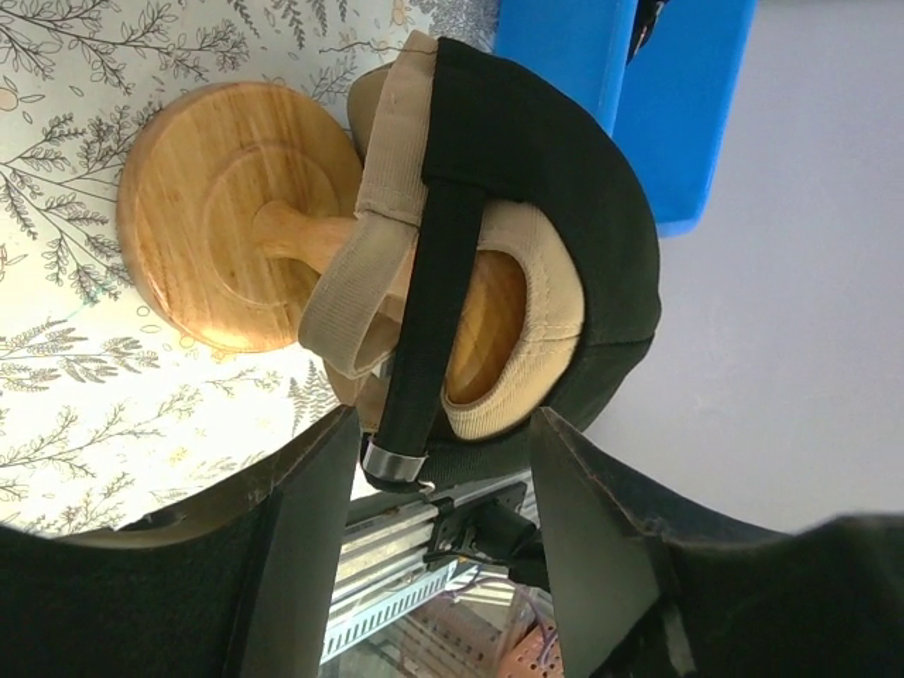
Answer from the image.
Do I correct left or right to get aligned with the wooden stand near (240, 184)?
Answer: left
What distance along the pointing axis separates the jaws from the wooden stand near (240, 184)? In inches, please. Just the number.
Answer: 6.7
